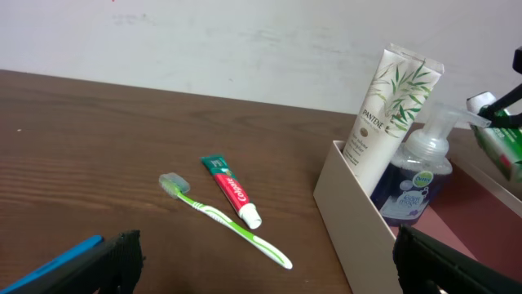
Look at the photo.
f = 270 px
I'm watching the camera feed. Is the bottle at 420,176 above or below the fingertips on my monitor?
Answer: above
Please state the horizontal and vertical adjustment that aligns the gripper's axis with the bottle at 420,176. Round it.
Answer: right by 0.18 metres and down by 0.09 metres
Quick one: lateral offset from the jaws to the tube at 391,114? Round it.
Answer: right by 0.12 metres
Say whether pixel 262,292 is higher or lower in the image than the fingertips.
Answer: lower
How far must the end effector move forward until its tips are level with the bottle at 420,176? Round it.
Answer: 0.19 metres
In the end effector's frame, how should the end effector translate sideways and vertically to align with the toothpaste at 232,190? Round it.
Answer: left by 0.04 metres and down by 0.12 metres
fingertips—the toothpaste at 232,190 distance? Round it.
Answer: 0.24 metres
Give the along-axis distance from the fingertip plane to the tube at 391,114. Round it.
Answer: 0.17 metres
